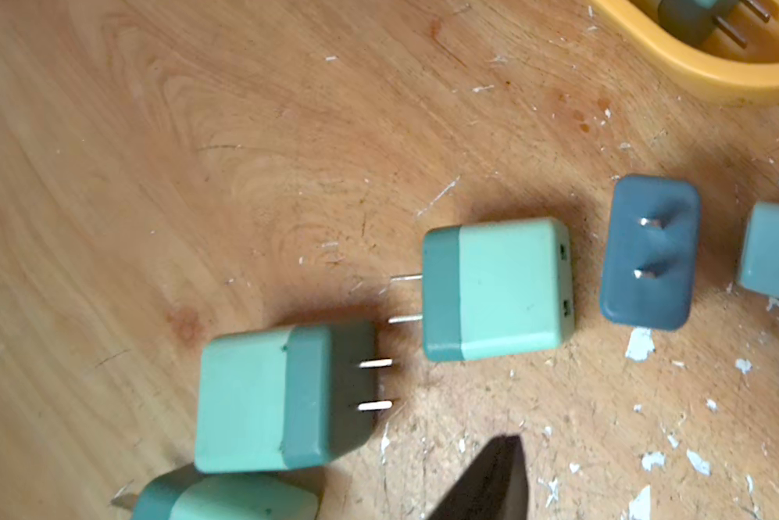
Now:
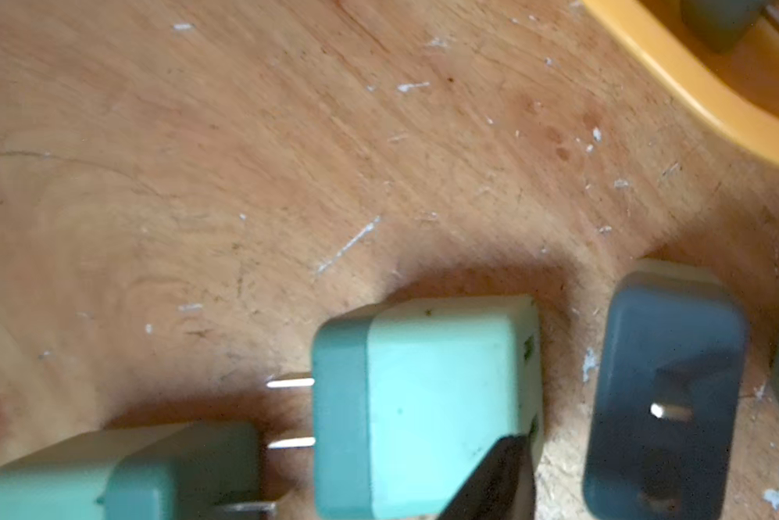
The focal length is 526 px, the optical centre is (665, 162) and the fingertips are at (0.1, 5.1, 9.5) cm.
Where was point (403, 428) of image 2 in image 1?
[481, 293]
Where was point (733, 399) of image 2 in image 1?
[692, 242]
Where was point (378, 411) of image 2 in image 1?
[465, 282]
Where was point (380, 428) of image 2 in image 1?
[466, 293]
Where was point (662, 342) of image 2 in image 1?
[645, 204]
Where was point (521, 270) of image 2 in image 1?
[557, 208]
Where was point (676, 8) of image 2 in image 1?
[654, 15]
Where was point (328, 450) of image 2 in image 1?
[432, 310]
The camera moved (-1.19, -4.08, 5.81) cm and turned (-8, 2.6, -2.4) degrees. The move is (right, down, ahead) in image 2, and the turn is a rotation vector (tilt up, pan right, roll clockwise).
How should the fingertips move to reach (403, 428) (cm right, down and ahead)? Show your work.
Same point in image 1: (481, 293)
Lens distortion: small
Without the rotation = (481, 293) rotated by (8, -2.6, 2.4) degrees = (455, 211)
Shift in y = 211 - 428 = -217 px
Pixels from centre = 211 - 162 = 49 px
Depth = (focal length * move down - pixels from centre * move ahead) / shift = (526 * (-4.08) - 49 * 5.81) / (-217) = (-2146.08 - 284.69) / (-217) = -2430.77 / (-217) = 11.2 cm
Right of the camera ~ -5.6 cm
Down from the camera ~ 5.3 cm
Offset = (right, down, depth) - fingertips = (-5.6, 5.3, 11.2) - (0.1, 5.1, 9.5) = (-5.7, 0.2, 1.7) cm
Would the fingertips close on that exact spot? no
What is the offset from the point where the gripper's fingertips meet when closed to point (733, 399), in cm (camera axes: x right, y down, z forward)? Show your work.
Same point in image 1: (692, 242)
Lens distortion: small
Without the rotation = (692, 242) rotated by (8, -2.6, 2.4) degrees = (666, 168)
Shift in y = 168 - 399 = -231 px
Pixels from centre = 168 - 162 = 6 px
Depth = (focal length * move down - pixels from centre * move ahead) / shift = (526 * (-4.08) - 6 * 5.81) / (-231) = (-2146.08 - 34.86) / (-231) = -2180.94 / (-231) = 9.4 cm
Right of the camera ~ 1.2 cm
Down from the camera ~ 4.0 cm
Offset = (right, down, depth) - fingertips = (1.2, 4.0, 9.4) - (0.1, 5.1, 9.5) = (1.1, -1.1, -0.1) cm
Would the fingertips close on that exact spot? maybe
